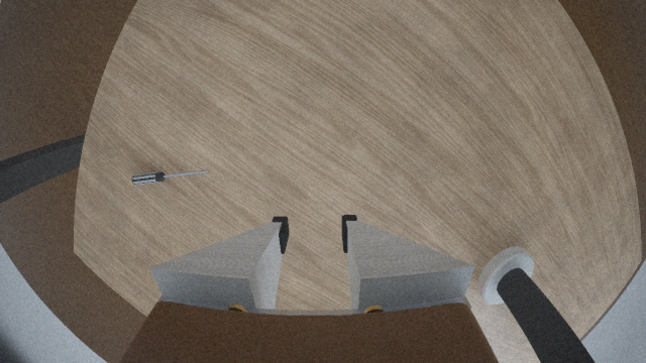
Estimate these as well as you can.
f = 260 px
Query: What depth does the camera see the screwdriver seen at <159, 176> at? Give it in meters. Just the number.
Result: 0.238
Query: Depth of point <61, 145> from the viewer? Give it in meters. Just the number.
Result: 0.868
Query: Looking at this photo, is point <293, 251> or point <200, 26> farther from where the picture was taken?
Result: point <293, 251>
